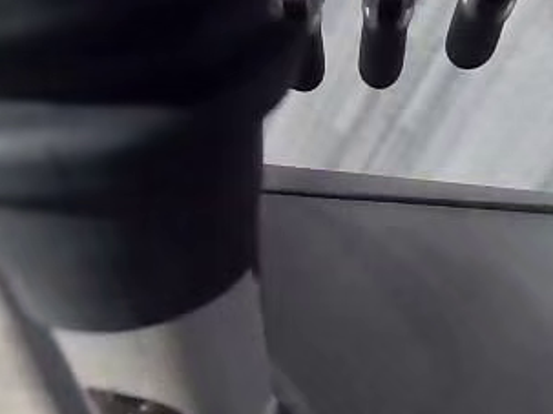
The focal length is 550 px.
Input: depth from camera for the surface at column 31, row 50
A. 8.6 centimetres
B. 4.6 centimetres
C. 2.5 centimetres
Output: B
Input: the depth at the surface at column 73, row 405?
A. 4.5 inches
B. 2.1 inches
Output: A
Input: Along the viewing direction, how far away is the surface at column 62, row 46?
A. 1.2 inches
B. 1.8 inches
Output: B
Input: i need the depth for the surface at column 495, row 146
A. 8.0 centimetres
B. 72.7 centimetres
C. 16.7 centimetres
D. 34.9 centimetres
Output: B
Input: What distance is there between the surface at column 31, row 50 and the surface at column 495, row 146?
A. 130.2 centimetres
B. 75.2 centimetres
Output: B
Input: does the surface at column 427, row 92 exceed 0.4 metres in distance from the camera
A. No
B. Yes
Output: B
